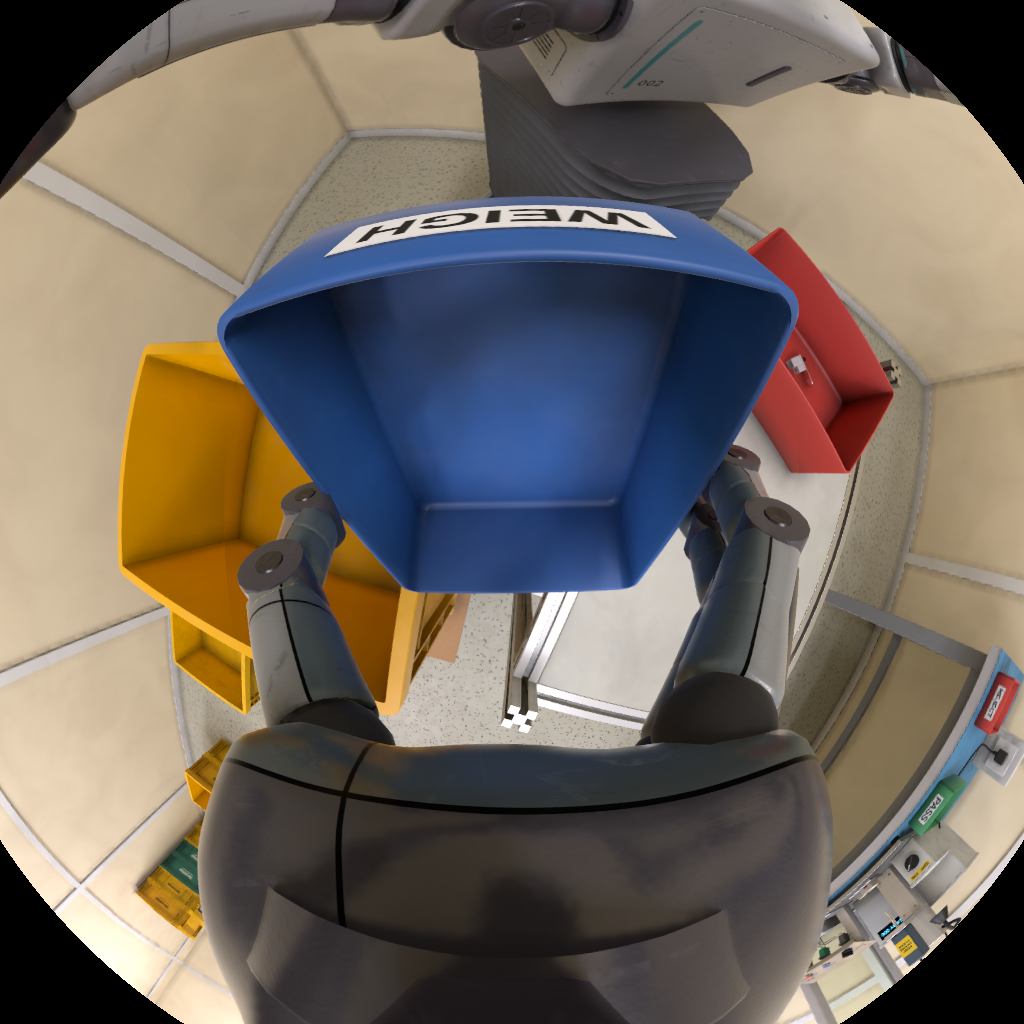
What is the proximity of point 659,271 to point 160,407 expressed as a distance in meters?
0.555

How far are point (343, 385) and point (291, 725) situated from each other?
0.108 meters

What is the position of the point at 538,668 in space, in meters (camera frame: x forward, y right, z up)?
(0.390, 0.030, -0.178)

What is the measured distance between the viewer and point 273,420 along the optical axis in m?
0.076

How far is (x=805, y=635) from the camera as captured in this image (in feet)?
1.237

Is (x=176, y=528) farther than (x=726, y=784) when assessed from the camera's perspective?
Yes

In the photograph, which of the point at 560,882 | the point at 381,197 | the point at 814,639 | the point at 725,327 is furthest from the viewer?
the point at 814,639

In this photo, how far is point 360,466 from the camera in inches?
5.08

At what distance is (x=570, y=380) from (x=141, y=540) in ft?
1.846

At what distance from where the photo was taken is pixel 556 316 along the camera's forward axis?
0.108 metres

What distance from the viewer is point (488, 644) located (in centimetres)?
107.5

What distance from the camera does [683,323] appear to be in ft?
0.328

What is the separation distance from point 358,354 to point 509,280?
0.199 ft

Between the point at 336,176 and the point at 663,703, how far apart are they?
1.851 meters

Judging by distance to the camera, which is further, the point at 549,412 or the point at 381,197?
the point at 381,197

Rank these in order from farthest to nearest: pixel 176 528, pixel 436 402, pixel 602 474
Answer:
pixel 176 528 → pixel 602 474 → pixel 436 402

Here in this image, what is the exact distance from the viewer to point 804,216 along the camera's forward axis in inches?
26.85

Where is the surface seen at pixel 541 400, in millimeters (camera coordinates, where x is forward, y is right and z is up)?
(142, 12, 45)

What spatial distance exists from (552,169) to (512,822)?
0.661 metres

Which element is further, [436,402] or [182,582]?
[182,582]

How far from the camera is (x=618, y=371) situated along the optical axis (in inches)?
5.02

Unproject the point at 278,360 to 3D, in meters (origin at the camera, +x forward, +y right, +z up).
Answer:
(0.075, -0.059, 0.039)

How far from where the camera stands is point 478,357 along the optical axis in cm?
12.3
